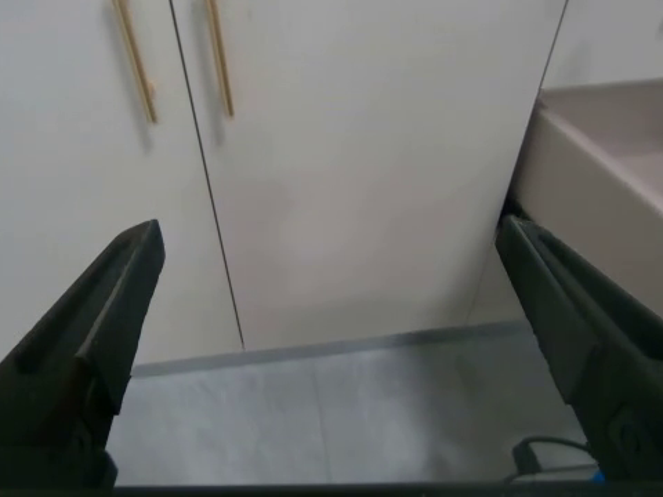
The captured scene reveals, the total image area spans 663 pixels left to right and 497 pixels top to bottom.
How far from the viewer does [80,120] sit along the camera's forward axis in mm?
464

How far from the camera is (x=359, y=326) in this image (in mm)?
810

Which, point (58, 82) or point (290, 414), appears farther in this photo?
point (290, 414)

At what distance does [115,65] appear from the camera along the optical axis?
43.6 centimetres

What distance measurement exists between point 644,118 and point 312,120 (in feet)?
1.832

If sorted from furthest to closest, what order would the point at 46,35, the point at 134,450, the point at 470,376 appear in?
1. the point at 470,376
2. the point at 134,450
3. the point at 46,35

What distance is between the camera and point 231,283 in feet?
2.216

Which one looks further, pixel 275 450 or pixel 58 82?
pixel 275 450

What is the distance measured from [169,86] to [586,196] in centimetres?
48.0

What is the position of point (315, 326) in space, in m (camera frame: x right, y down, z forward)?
(-0.029, 0.135, 0.788)

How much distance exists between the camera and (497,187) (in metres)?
0.650

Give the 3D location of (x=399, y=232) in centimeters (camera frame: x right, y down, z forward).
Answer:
(9.8, -2.4, 67.3)

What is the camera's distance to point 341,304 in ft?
2.492

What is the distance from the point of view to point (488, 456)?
0.804 meters

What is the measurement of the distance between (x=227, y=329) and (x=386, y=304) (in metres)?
0.272

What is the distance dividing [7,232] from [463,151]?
1.916 ft

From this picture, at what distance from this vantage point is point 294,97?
0.501 metres

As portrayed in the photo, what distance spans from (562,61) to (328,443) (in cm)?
68.8

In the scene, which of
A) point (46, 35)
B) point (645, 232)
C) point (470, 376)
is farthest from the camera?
point (470, 376)

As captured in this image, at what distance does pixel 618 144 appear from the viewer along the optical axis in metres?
0.769

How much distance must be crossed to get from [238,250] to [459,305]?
0.416m

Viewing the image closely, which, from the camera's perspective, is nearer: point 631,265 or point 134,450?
point 631,265

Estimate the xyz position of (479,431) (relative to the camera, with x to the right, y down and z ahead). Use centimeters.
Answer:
(26.8, 33.2, 83.5)
